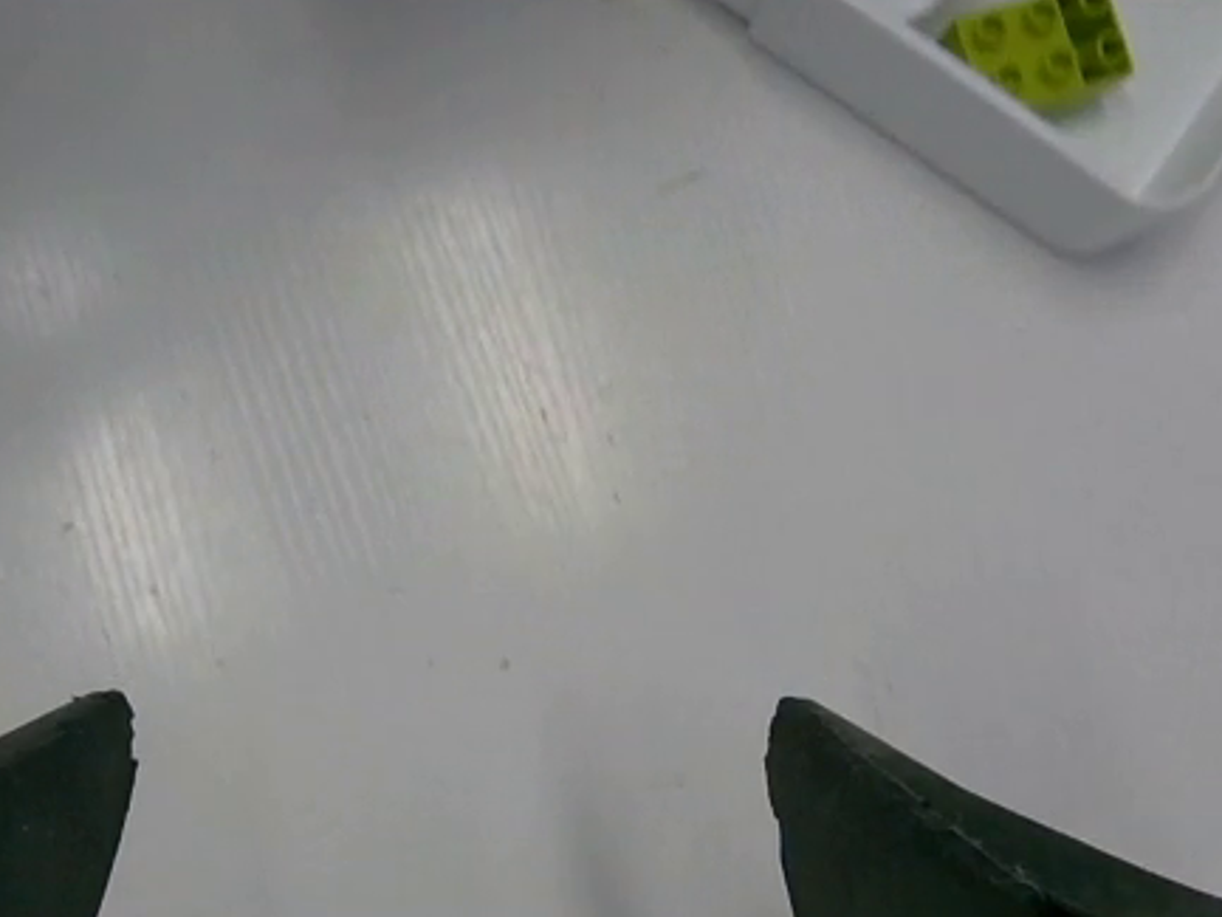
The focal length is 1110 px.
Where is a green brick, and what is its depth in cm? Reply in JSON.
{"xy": [1056, 46], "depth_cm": 32.4}
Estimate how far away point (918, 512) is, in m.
0.342
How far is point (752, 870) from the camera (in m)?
0.338
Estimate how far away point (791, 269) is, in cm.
34.5
